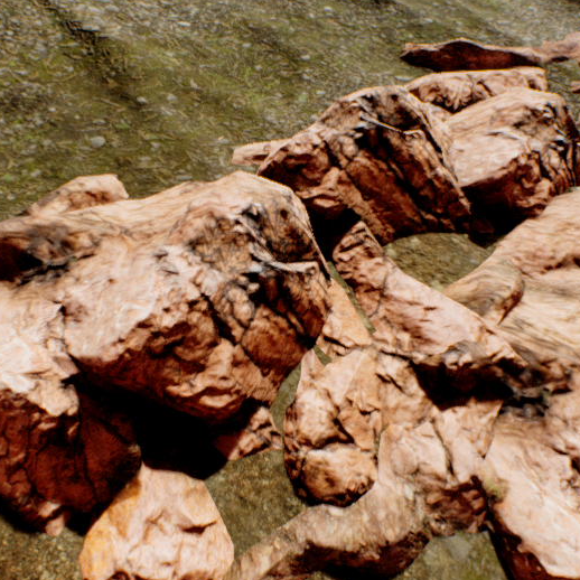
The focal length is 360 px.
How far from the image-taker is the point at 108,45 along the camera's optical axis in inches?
1371

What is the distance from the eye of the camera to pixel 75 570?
1412 cm

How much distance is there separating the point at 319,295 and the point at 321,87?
28.4 m

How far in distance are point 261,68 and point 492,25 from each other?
1495 inches

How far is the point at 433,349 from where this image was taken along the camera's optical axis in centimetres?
2147

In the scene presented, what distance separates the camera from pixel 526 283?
2712 centimetres

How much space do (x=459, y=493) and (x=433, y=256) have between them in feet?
53.4

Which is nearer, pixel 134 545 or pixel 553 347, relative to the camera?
pixel 134 545

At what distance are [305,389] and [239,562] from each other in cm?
865

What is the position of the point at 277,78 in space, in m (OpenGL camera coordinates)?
(-1.55, 23.07, -39.96)

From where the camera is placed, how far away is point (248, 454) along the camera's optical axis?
18.1 metres

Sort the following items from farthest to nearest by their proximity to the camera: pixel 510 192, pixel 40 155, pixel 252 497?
pixel 510 192
pixel 40 155
pixel 252 497

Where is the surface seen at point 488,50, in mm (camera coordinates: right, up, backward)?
(24117, 29156, -46153)

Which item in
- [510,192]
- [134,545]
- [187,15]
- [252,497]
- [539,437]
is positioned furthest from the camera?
[187,15]

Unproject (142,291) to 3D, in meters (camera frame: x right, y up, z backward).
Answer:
(-6.91, -0.10, -16.35)

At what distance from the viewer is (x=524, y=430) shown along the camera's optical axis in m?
19.7

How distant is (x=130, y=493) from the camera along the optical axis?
15556 millimetres

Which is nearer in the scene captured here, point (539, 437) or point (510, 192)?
point (539, 437)

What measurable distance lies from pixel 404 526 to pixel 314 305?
11930mm

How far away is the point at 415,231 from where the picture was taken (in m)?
29.0

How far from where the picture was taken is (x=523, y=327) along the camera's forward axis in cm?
2289

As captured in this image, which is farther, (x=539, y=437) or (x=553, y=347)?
(x=553, y=347)

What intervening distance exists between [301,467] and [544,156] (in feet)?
104
